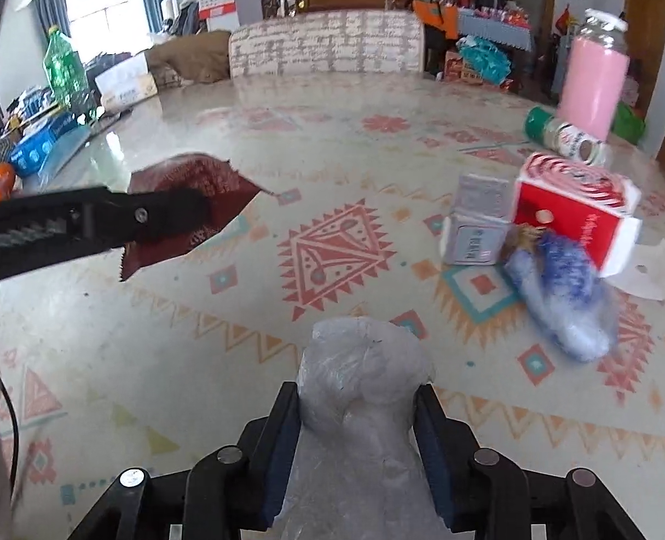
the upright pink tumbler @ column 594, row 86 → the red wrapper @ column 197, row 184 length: 39.4 centimetres
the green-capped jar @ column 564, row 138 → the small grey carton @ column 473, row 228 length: 22.9 centimetres
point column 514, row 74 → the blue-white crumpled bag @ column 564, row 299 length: 288.2 centimetres
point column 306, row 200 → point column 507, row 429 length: 20.4 centimetres
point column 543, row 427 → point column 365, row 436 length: 9.2 centimetres
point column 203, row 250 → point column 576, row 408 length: 24.7 centimetres
